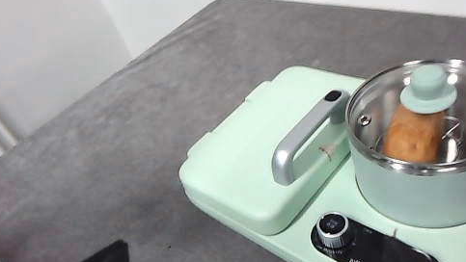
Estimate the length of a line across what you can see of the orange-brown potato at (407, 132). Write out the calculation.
Actual span ≈ 4.9 cm
Endpoints: (388, 129), (440, 139)
Span in the image = √((440 − 388)² + (139 − 129)²) = 53 px
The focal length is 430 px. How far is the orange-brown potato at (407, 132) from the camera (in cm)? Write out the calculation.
Depth = focal length × actual span ÷ span in the image = 430 × 4.9 ÷ 53 = 39.8 cm
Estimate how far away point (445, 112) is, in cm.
46.6
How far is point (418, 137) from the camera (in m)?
0.414
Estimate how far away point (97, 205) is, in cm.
67.3
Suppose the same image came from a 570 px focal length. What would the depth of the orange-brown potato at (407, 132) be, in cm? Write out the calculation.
Depth = focal length × actual span ÷ span in the image = 570 × 4.9 ÷ 53 = 52.7 cm
